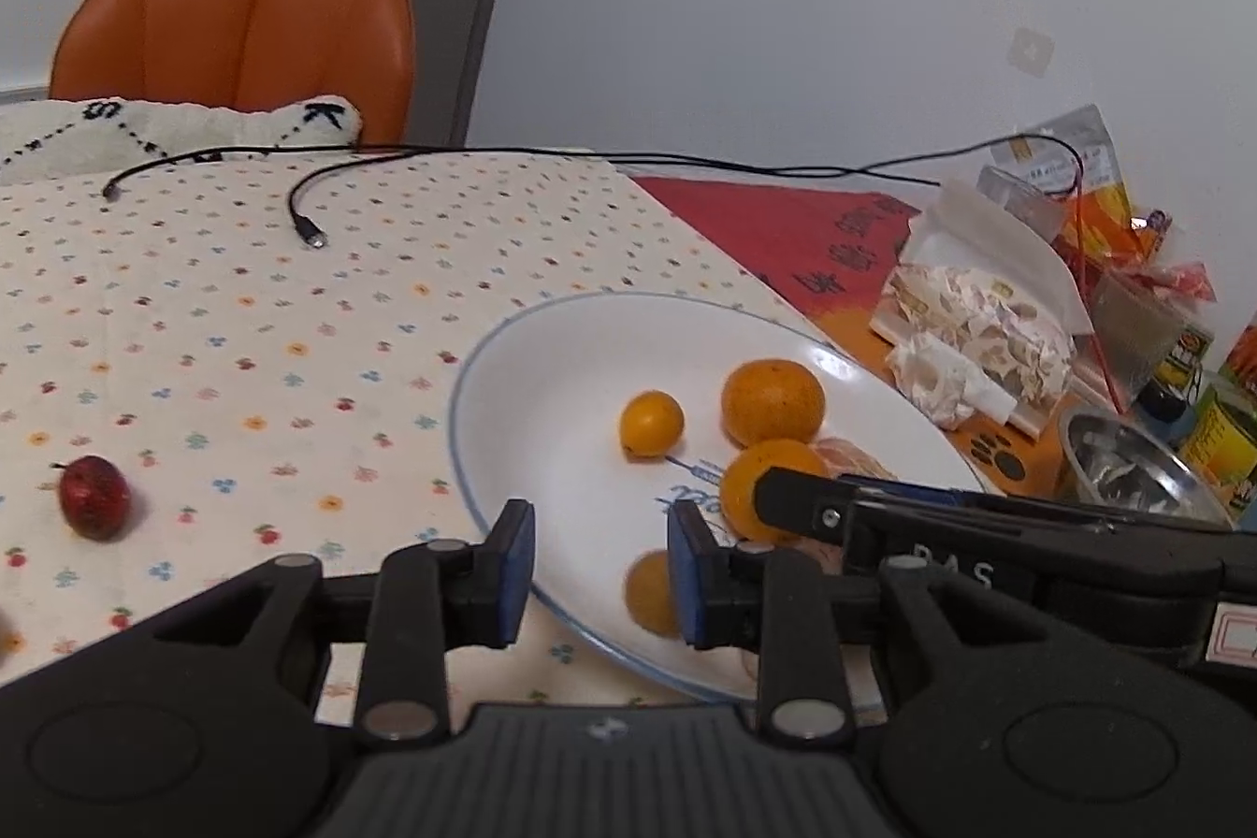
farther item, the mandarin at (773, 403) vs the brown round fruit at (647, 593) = mandarin
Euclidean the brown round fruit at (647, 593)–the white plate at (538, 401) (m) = 0.088
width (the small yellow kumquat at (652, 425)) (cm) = 2.5
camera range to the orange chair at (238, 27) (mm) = 712
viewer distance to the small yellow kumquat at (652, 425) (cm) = 26.0
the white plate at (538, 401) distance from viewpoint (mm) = 257
